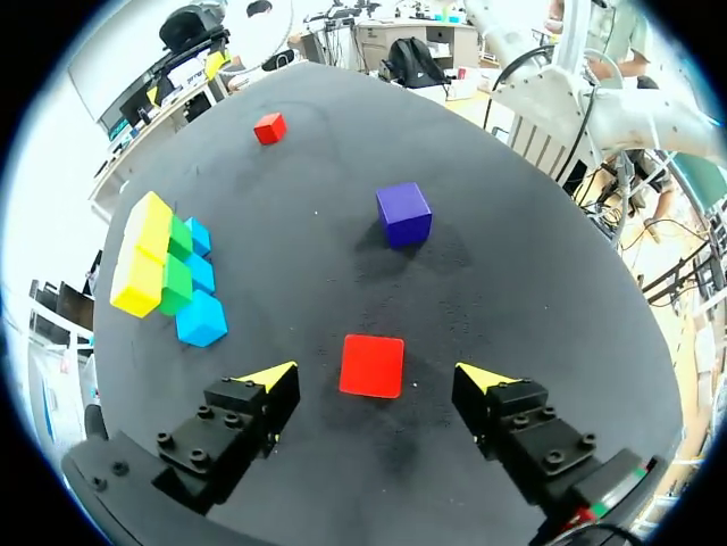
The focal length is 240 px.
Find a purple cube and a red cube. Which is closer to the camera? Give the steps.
Purple cube: at (404, 215), depth ≈ 14.6 cm
Red cube: at (372, 369), depth ≈ 11.1 cm
Depths: 11.1 < 14.6
Answer: red cube
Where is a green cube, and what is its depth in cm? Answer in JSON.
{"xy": [177, 275], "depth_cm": 13.0}
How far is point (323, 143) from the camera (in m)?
0.239
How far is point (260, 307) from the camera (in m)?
0.165
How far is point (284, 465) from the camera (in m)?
0.116
